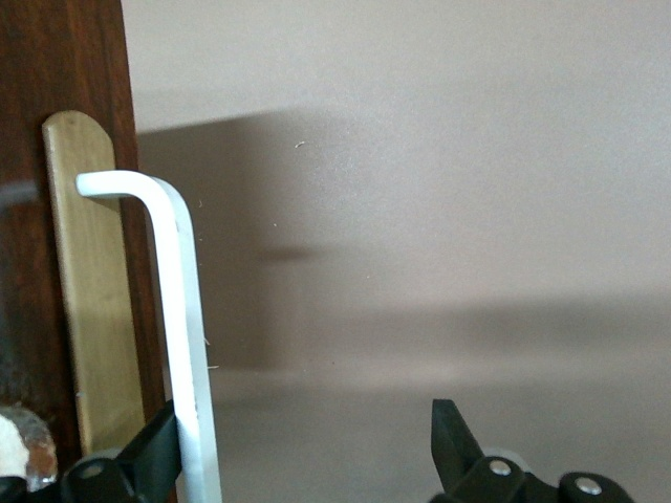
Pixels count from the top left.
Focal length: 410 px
- What's the length of the vector from the point at <532, 184> to the point at <603, 346>, in cm? Round it.
- 11cm.
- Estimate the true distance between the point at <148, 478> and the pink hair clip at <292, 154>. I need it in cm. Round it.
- Not in view.
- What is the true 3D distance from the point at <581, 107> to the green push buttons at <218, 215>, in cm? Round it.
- Not in this picture.
